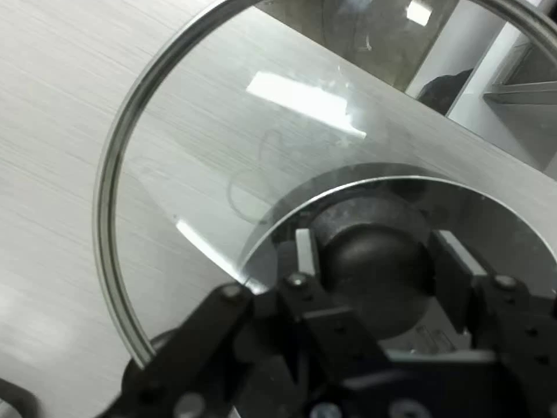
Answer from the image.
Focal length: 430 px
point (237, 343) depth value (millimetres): 108
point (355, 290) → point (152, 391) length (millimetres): 88
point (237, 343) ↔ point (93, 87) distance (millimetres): 318
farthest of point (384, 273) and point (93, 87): point (93, 87)
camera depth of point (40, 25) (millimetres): 350
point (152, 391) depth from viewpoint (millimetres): 85
